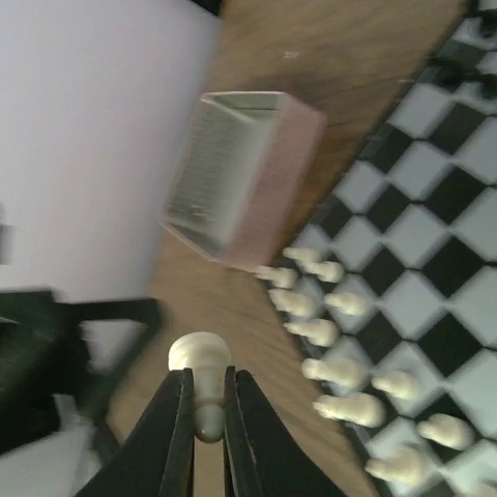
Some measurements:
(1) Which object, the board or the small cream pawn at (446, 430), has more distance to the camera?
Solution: The board.
